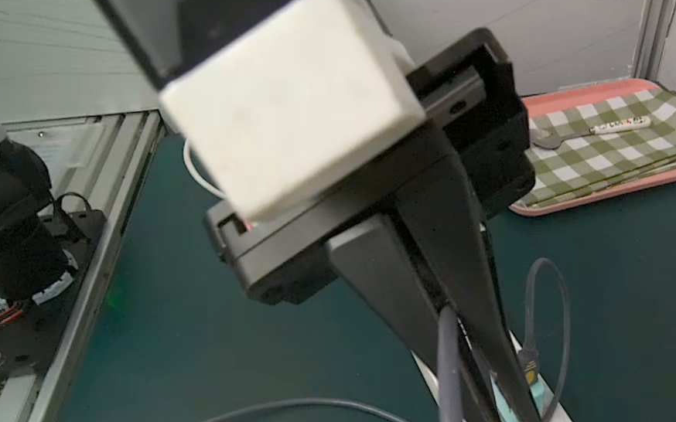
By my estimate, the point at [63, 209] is 67 cm from the camera.
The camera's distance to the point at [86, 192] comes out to 70 cm.
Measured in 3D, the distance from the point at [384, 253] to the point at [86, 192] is 62 cm.
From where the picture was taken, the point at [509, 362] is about 15 cm away.
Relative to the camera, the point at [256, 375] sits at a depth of 47 cm.
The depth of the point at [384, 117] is 7 cm.
